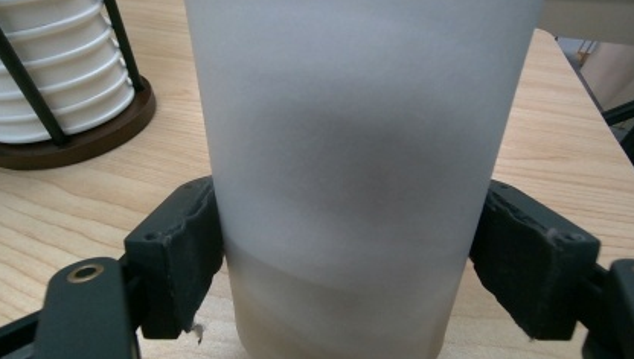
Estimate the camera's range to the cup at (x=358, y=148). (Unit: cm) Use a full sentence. In this image, the depth of the cup at (x=358, y=148) is roughly 5 centimetres.
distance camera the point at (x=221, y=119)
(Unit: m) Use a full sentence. Along the camera's viewing axis, the point at (x=221, y=119) is 0.06 metres out.
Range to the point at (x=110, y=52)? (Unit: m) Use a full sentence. The estimated depth of the point at (x=110, y=52) from the camera is 0.19 metres.
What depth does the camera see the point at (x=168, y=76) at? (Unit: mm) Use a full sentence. Looking through the camera, the point at (x=168, y=76) is about 267 millimetres away.
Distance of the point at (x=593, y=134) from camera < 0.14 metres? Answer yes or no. no
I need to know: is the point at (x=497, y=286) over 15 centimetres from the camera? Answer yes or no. no
